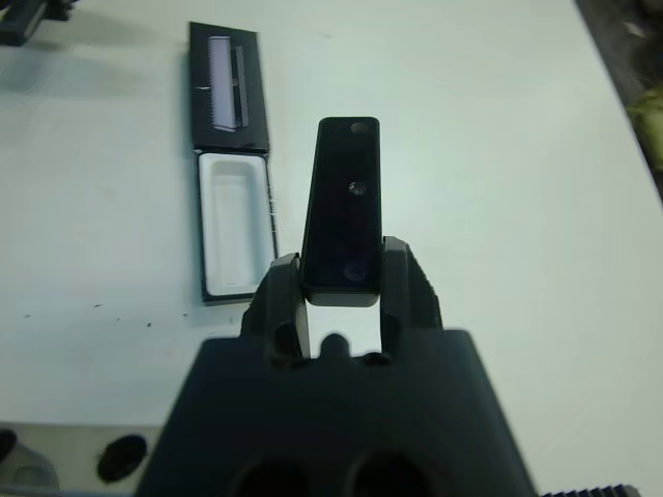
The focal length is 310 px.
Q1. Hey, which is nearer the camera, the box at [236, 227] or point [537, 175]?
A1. the box at [236, 227]

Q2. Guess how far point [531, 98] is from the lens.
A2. 0.381 m

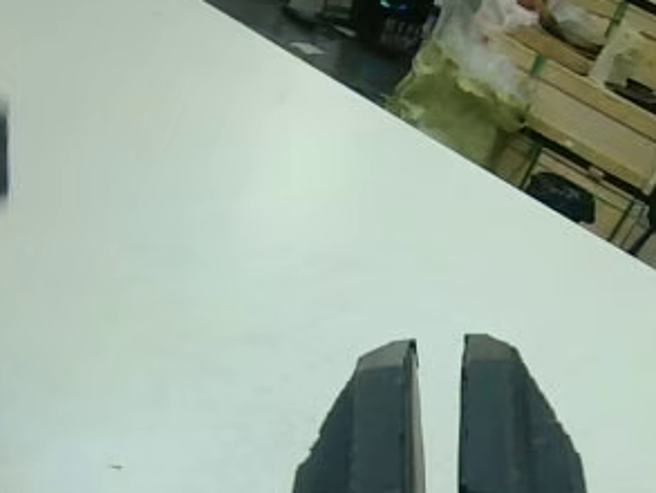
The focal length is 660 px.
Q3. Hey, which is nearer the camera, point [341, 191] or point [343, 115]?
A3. point [341, 191]

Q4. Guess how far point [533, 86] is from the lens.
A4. 2.581 m

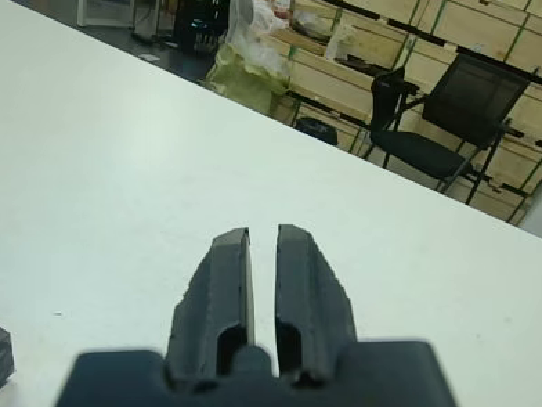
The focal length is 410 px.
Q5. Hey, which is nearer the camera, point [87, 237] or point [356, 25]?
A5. point [87, 237]

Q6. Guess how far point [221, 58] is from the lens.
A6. 2.398 m

